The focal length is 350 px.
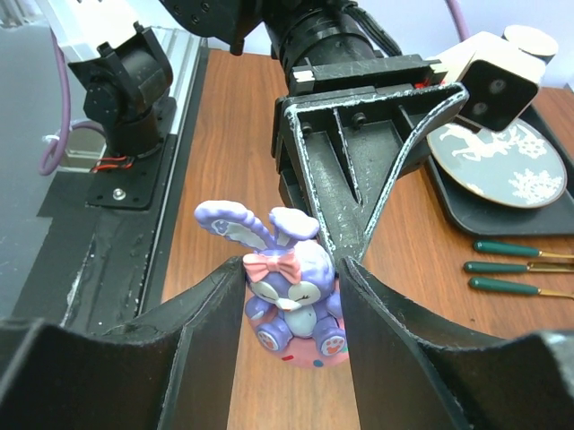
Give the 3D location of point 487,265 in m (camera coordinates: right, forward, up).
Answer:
(0.231, 0.418, -0.054)

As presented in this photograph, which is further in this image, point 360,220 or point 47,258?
point 47,258

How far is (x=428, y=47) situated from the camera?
2.149ft

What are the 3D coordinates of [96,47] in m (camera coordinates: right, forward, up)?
(-0.177, 0.311, 0.155)

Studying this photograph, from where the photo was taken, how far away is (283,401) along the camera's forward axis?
1.050 feet

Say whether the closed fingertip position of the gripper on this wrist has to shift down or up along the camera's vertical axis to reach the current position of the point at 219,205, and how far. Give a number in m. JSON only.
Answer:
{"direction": "up", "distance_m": 0.023}

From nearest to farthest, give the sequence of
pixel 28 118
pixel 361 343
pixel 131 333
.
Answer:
pixel 131 333 < pixel 361 343 < pixel 28 118

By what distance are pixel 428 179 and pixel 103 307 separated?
434 millimetres

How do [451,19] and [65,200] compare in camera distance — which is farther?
[451,19]

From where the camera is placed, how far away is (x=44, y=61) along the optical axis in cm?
53.5

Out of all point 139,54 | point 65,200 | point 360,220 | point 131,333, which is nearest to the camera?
point 131,333

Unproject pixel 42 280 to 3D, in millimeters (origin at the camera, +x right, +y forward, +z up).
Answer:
(-250, 346, -60)

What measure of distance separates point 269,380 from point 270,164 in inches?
10.71

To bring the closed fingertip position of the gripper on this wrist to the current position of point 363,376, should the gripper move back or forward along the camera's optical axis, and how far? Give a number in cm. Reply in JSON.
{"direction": "back", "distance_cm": 5.1}

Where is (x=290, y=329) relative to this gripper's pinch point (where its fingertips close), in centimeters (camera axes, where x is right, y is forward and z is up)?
(0.0, 0.5, -3.0)

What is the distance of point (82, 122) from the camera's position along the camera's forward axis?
1.503 ft

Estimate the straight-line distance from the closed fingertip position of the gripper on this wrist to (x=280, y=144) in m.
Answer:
0.078

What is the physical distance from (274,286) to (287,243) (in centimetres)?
1.8

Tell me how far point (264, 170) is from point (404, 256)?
21.1cm

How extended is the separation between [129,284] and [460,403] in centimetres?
36.8

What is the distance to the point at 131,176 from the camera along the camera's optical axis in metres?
0.424

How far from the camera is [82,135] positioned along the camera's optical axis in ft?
1.495

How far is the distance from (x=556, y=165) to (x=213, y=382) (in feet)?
2.008

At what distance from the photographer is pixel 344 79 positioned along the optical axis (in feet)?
0.583

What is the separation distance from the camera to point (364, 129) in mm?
186

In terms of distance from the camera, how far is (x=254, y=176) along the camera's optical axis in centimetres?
46.4

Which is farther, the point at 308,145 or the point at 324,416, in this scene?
the point at 324,416
